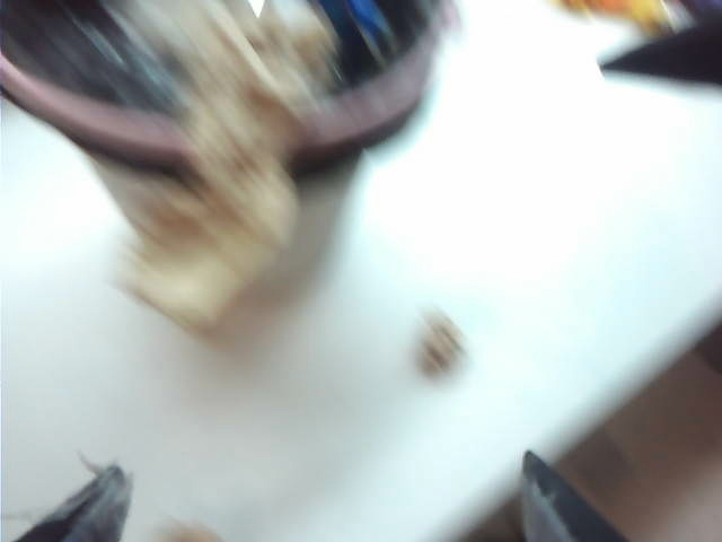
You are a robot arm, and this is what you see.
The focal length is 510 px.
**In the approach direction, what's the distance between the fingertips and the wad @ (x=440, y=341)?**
about 314 millimetres

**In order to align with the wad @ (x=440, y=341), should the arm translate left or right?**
right

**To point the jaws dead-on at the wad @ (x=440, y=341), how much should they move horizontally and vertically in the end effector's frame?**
right 70 millimetres, down 203 millimetres

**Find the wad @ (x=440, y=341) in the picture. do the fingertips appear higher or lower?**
lower

